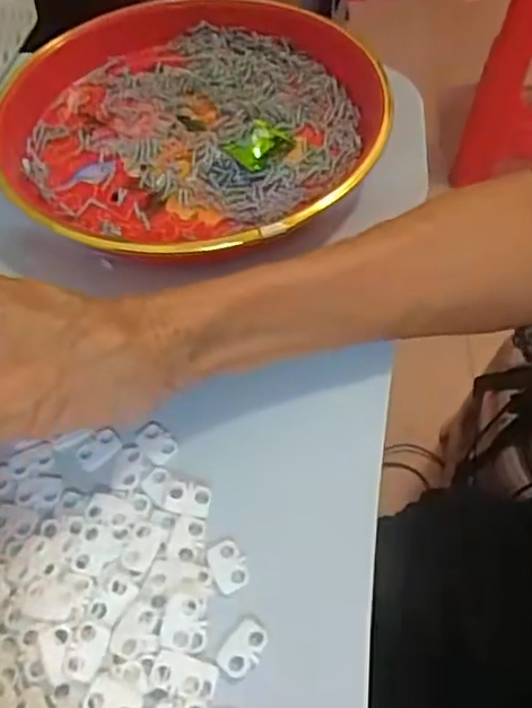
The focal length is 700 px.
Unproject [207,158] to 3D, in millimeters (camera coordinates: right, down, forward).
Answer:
(-33, -110, 387)

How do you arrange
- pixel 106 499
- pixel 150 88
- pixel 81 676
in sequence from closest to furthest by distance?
pixel 81 676, pixel 106 499, pixel 150 88

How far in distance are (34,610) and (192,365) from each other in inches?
4.03

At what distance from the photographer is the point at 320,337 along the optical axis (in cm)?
29.0

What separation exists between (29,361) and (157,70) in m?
0.279

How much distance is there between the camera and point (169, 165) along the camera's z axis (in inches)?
15.36

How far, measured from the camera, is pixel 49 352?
0.773ft

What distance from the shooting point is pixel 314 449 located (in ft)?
0.961

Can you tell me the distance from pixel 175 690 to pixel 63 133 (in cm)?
31.3

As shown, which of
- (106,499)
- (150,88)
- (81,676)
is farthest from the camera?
(150,88)

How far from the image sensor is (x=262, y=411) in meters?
0.306

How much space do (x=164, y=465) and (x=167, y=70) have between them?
0.274 metres

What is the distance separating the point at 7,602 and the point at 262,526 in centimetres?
9.6

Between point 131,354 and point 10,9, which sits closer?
point 131,354

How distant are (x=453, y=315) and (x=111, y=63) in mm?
293

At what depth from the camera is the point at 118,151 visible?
0.400m

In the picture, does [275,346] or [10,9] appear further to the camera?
[10,9]

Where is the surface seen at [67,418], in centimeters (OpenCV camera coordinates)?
(-6.8, 2.2, 24.2)

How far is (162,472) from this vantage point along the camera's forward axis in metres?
0.289

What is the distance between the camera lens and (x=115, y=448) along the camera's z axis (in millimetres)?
295

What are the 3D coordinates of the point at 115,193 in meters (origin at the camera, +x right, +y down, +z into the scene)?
(-0.083, -0.088, 0.379)

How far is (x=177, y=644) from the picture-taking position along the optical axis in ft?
0.813

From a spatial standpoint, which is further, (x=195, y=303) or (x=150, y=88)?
(x=150, y=88)
